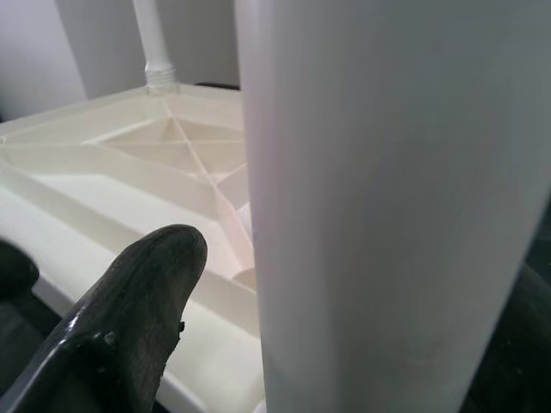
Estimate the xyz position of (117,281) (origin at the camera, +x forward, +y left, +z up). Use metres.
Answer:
(0.065, 0.030, -0.015)

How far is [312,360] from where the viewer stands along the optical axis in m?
0.061

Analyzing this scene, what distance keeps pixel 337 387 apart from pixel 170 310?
0.037 metres

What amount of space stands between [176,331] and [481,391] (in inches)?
2.43

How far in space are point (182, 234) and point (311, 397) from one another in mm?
48

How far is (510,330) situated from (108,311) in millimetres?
70

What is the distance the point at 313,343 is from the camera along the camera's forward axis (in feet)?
0.195

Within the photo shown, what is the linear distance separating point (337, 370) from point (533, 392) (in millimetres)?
32

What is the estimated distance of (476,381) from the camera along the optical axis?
0.064 meters

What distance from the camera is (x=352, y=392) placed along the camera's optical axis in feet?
0.200

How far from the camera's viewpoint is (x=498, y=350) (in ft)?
0.201

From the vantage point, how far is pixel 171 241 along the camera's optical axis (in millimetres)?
82

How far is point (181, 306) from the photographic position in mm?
80

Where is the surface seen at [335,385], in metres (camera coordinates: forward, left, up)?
(0.062, -0.011, -0.033)

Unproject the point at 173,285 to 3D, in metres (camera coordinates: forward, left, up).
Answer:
(0.076, 0.022, -0.018)

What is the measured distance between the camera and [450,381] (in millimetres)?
61

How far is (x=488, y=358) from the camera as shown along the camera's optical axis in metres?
0.062

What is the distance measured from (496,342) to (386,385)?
0.022 meters
